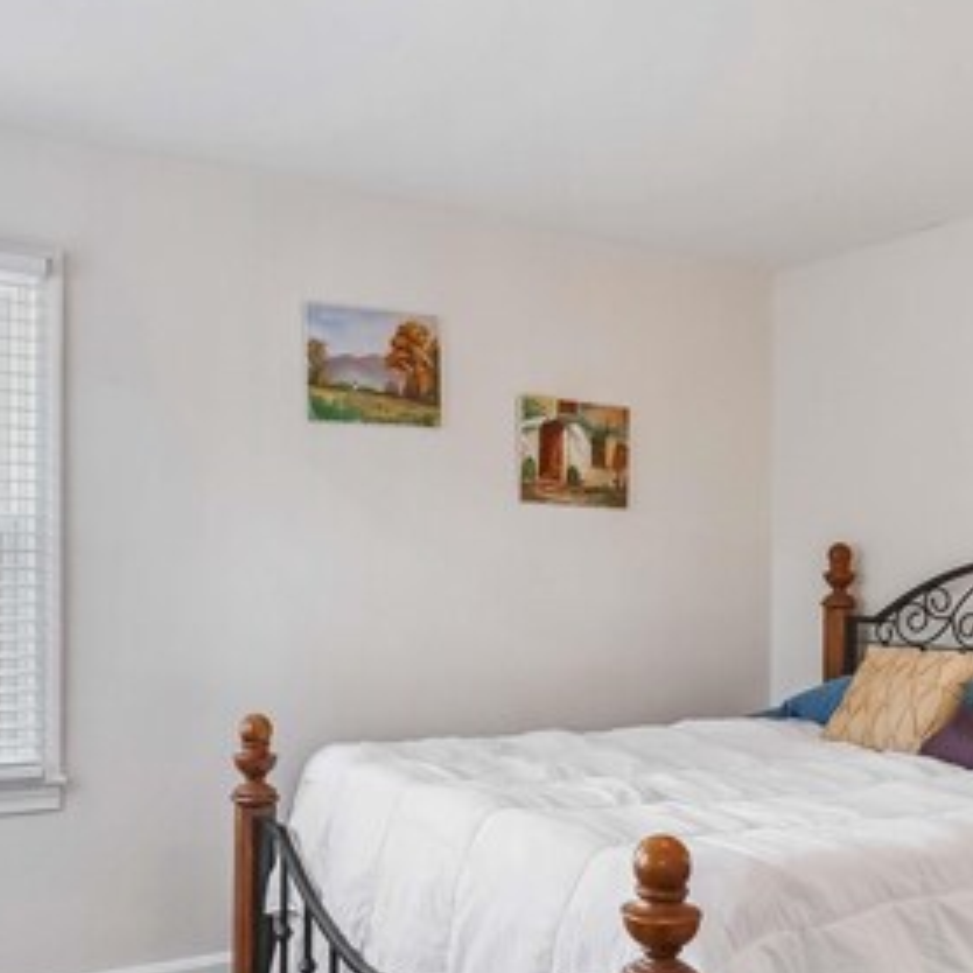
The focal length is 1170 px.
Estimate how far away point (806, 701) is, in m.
3.865
